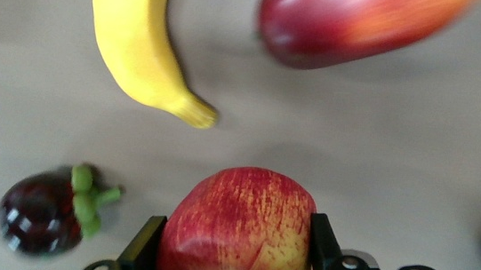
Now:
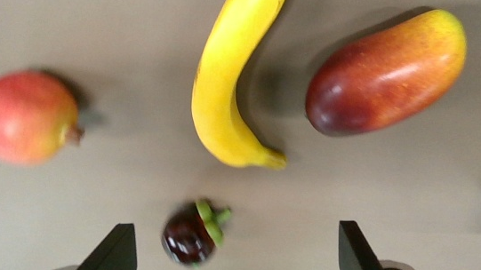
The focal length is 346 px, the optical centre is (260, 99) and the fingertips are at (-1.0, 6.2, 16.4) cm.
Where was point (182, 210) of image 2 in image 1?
[49, 172]
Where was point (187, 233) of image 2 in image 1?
[41, 204]
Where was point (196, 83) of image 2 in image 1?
out of view
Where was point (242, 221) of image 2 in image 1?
[135, 214]
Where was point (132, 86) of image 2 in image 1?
out of view
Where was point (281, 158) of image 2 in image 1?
[209, 114]
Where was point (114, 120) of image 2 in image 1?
out of view
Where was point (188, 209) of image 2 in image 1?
[59, 172]
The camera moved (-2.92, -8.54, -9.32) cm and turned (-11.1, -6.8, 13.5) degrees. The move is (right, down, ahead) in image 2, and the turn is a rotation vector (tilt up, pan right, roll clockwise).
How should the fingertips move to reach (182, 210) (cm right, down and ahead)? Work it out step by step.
Same point in image 1: (49, 172)
Lens distortion: small
Corrected for the turn = (49, 172) rotated by (11.1, 6.8, -13.5) degrees = (120, 140)
Shift in y = 140 - 210 = -70 px
Pixels from centre = 140 - 99 = 41 px
Depth = (focal length · move down - pixels from centre · move ahead) / shift = (346 · (-8.54) - 41 · (-9.32)) / (-70) = (-2954.84 - (-382.12)) / (-70) = -2572.72 / (-70) = 36.8 cm
Right of the camera = (x - centre x) · depth / focal length = (182 - 260) · 36.8 / 346 = -8.3 cm
Down from the camera = (y - centre y) · depth / focal length = (210 - 99) · 36.8 / 346 = 11.8 cm
Offset = (right, down, depth) - fingertips = (-8.3, 11.8, 36.8) - (-1.0, 6.2, 16.4) = (-7.3, 5.6, 20.4) cm
Is that point where the fingertips would close? no
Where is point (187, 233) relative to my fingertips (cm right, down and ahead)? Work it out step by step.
Same point in image 1: (41, 204)
Lens distortion: small
Corrected for the turn = (41, 204) rotated by (11.1, 6.8, -13.5) degrees = (123, 169)
Shift in x = 123 - 187 = -64 px
Pixels from centre = 123 - 260 = -137 px
Depth = (focal length · move right - pixels from centre · move ahead) / shift = (346 · (-2.92) - (-137) · (-9.32)) / (-64) = (-1010.32 - 1276.84) / (-64) = -2287.16 / (-64) = 35.7 cm
Right of the camera ≈ -7.7 cm
Down from the camera ≈ 13.9 cm
Offset = (right, down, depth) - fingertips = (-7.7, 13.9, 35.7) - (-1.0, 6.2, 16.4) = (-6.7, 7.7, 19.3) cm
Is that point where the fingertips would close? no
